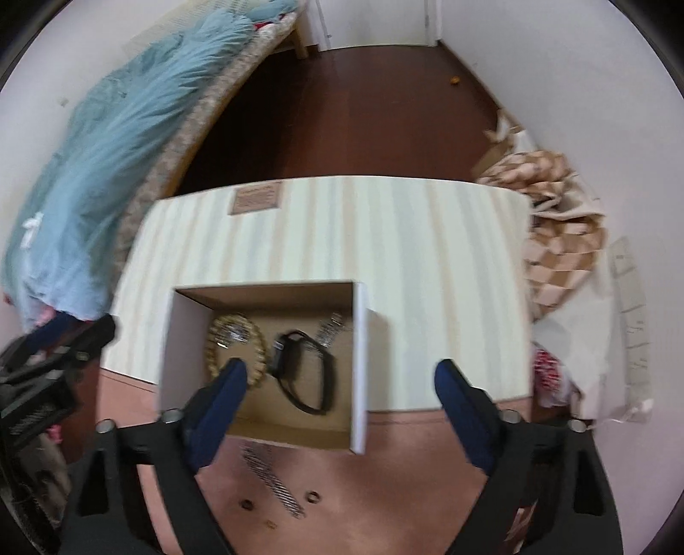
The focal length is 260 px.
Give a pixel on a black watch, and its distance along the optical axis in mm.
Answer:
[308, 376], 235 mm

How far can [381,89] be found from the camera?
3.586 feet

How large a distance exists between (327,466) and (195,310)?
20.1cm

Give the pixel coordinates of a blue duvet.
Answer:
[107, 150]

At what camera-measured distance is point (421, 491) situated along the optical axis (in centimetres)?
18.1

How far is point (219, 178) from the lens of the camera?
1009 millimetres

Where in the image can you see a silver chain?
(274, 480)

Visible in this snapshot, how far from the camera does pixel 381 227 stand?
0.913 ft

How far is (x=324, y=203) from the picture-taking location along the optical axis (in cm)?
30.1

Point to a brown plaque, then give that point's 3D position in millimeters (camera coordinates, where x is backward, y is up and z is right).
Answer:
(257, 197), at (-324, 123, -111)

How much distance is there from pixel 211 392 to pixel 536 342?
0.646 m

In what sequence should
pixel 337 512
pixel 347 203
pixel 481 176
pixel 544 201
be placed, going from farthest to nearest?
pixel 481 176, pixel 544 201, pixel 347 203, pixel 337 512

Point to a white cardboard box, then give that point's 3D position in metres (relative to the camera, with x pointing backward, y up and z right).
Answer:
(361, 376), at (-0.163, -0.056, 0.014)

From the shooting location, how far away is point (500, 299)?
0.230m

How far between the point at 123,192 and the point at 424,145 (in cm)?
100.9

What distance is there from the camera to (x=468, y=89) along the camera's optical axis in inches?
40.44

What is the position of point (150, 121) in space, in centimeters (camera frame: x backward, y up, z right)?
(-37.2, 36.9, -41.6)

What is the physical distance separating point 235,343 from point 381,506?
22.0cm

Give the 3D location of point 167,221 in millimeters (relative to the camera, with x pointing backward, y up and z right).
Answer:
(-347, 111, -278)

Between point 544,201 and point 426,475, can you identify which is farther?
point 544,201

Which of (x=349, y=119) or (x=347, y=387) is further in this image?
(x=349, y=119)

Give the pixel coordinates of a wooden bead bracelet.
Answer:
[257,337]

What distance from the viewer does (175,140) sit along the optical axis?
0.465 meters
